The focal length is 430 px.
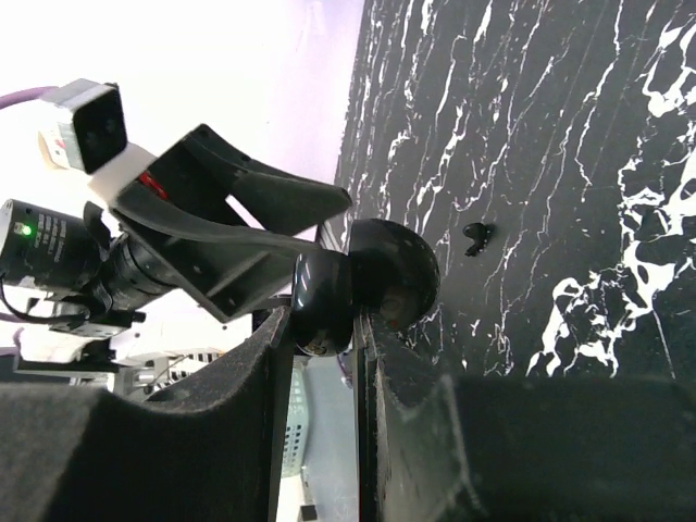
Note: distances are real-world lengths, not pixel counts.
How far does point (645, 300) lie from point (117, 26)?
0.733 m

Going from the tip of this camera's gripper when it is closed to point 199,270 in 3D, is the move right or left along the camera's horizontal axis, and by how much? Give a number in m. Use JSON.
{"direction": "left", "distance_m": 0.081}

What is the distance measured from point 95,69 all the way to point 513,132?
2.086ft

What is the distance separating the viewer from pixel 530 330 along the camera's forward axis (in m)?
0.279

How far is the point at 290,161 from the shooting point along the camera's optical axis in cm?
77.5

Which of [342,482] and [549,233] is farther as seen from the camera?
[342,482]

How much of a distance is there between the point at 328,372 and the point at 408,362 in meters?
0.699

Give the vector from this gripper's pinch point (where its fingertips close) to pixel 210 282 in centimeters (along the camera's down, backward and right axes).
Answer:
(-0.6, -10.7, -7.5)

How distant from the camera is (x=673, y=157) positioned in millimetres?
194

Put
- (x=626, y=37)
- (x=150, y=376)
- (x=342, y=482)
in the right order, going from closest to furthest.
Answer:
(x=626, y=37), (x=342, y=482), (x=150, y=376)

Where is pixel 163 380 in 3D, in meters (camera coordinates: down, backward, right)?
(0.277, -1.026, -0.446)

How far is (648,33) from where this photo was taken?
20.8cm

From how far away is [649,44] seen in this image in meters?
0.207

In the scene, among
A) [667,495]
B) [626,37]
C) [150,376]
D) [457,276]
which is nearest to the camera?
[667,495]

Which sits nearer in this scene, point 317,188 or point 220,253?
point 220,253

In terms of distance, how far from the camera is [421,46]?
17.84 inches

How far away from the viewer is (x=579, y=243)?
243mm

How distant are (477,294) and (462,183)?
0.097 meters

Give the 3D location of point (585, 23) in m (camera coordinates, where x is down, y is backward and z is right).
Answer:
(-0.140, -0.245, 0.137)

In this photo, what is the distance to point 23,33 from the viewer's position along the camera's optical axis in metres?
0.600

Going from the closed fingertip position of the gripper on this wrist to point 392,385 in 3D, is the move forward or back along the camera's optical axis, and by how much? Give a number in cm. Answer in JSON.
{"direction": "back", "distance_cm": 7.2}

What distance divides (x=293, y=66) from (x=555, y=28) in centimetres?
51.3

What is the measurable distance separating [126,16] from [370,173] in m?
0.424

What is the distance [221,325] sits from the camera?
0.555m

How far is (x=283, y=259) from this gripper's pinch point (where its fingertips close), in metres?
0.104

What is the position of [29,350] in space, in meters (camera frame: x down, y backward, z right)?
(0.097, -0.478, -0.361)

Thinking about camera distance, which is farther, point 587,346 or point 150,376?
point 150,376
